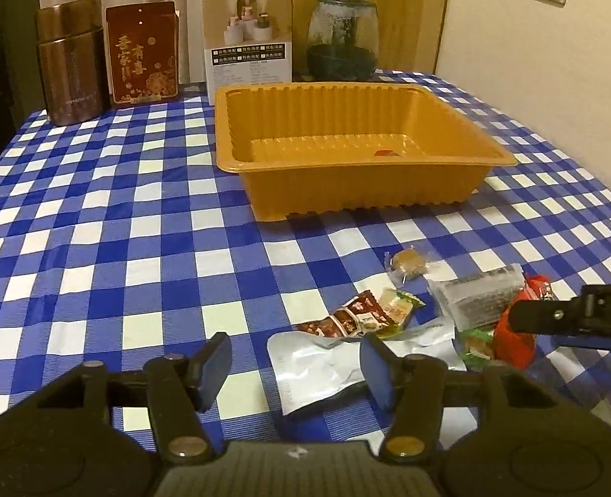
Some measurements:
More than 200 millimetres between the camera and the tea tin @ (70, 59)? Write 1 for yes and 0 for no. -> 1
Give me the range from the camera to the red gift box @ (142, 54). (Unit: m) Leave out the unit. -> 0.466
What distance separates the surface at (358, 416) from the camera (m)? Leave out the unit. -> 0.189
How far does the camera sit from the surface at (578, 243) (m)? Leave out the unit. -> 0.324
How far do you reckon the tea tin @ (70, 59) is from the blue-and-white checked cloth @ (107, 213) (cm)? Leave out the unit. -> 30.8
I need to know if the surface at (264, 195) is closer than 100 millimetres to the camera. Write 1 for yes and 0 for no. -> 0
